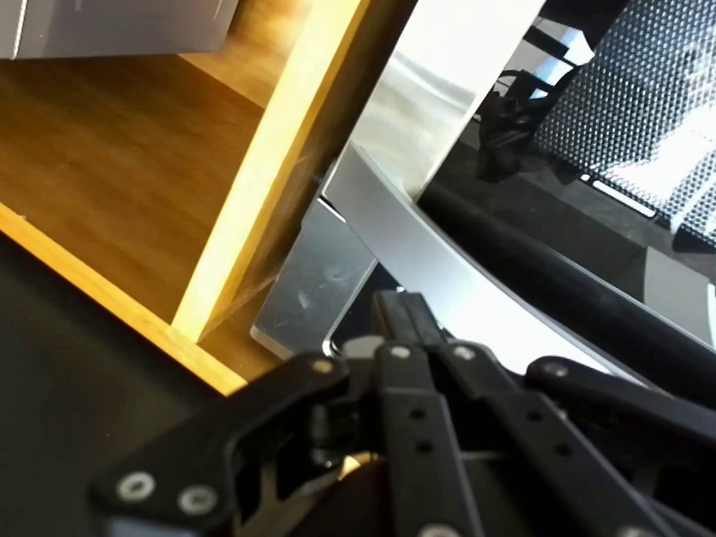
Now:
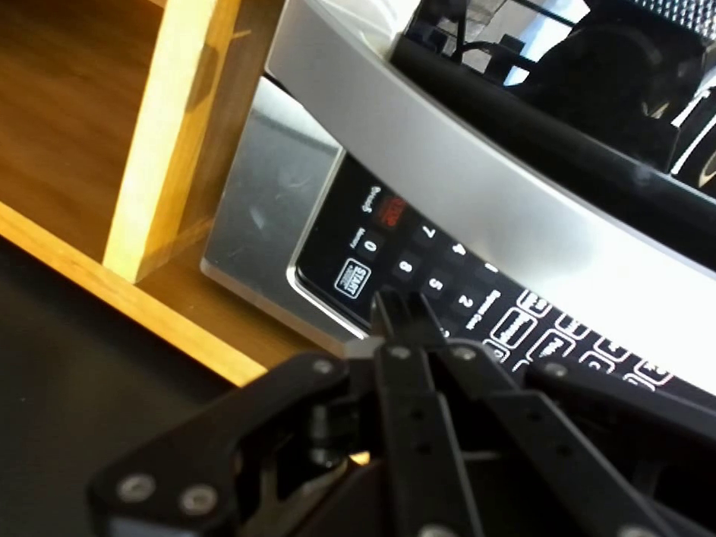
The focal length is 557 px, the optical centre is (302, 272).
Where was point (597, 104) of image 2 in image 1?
[572, 245]
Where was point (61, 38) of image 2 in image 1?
[124, 107]
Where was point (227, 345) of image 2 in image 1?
hidden
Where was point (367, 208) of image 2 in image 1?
hidden
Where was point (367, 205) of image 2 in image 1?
hidden
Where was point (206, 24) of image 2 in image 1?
[281, 161]
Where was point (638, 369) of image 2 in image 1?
hidden
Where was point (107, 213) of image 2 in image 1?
[171, 279]
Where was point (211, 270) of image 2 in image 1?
[259, 336]
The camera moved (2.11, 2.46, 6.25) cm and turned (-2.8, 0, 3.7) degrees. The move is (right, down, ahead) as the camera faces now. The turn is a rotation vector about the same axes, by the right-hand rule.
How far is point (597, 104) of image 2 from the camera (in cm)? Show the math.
In image 1: (572, 245)
Lens distortion: small
Corrected for the turn = (572, 245) rotated by (2.8, 0, -3.7) degrees = (570, 200)
Parallax in y = 200 - 104 = 96 px
Pixels from centre = 200 - 272 = -72 px
Depth = (focal length * move down - pixels from centre * move ahead) / parallax = (557 * 2.46 - (-72) * 6.25) / 96 = (1370.22 - (-450)) / 96 = 1820.22 / 96 = 19.0 cm
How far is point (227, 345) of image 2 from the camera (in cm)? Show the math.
In image 1: hidden, so can't triangulate
Estimated depth: about 26.0 cm
